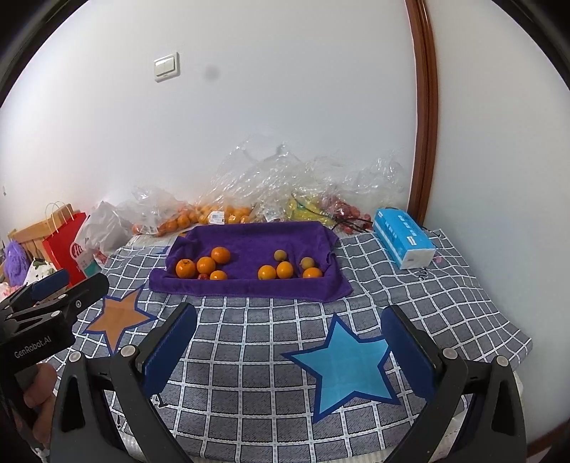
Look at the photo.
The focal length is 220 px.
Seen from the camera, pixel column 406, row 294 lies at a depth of 14 inches.
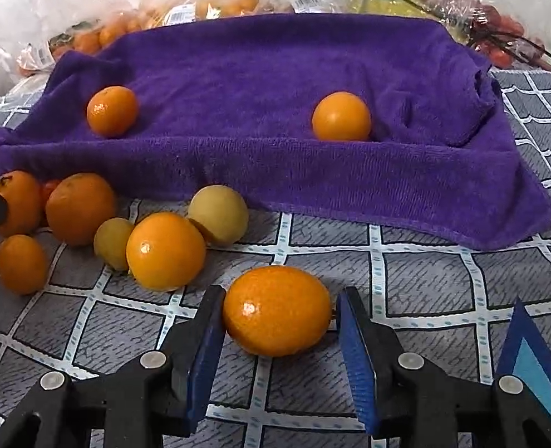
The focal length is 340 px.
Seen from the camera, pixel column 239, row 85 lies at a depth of 10 inches.
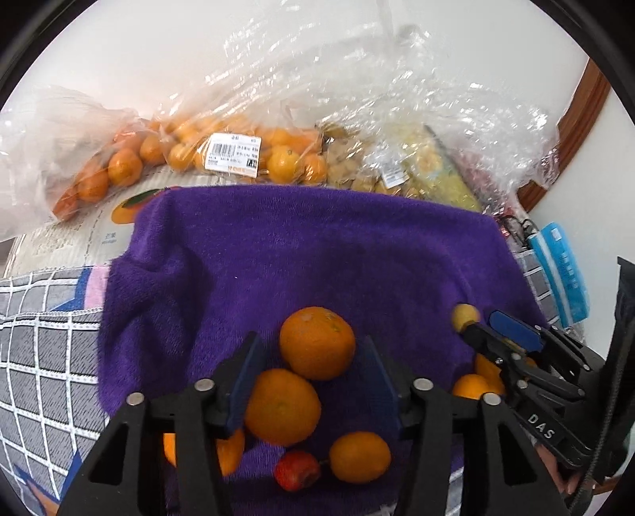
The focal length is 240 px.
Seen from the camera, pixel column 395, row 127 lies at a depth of 8 inches.
